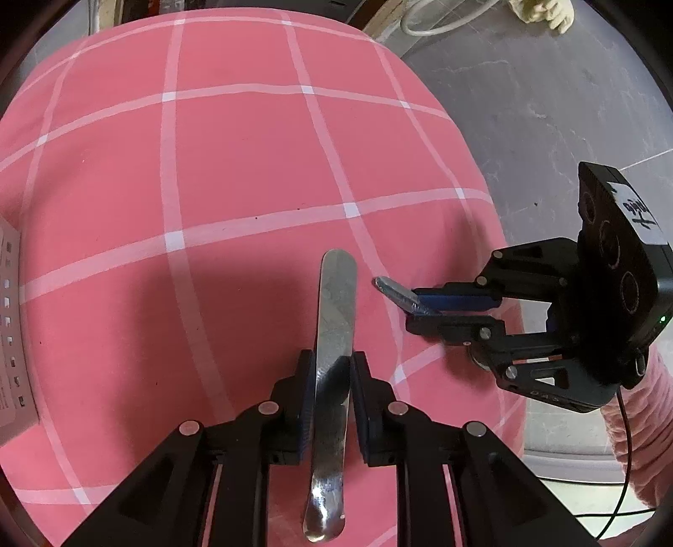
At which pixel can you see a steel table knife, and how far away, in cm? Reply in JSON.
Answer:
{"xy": [334, 311], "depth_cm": 12.9}

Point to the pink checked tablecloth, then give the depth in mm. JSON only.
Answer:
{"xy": [236, 168], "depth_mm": 125}

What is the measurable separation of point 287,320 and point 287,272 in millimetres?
24

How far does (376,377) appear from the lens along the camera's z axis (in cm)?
13.5

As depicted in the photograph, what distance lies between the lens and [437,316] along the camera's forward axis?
150mm

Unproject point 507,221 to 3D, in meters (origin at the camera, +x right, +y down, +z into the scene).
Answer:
(0.438, -0.179, 0.525)

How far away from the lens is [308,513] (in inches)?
3.83

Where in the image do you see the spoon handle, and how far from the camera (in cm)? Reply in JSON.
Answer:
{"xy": [398, 294], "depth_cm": 14.8}

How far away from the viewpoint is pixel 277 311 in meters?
0.12

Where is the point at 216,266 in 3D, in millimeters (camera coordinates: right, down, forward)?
(-55, -13, 114)

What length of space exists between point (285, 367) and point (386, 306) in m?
0.07

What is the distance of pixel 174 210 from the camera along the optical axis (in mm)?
107

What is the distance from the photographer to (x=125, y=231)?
9.4cm

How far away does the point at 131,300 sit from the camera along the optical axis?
0.302 feet

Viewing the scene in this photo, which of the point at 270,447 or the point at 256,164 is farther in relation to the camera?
the point at 256,164

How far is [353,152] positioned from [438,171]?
0.08 m

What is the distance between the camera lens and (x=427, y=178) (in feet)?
0.58

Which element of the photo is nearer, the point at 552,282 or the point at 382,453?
the point at 382,453

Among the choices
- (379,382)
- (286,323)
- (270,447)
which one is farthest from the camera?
(286,323)

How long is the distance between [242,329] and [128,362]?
59mm
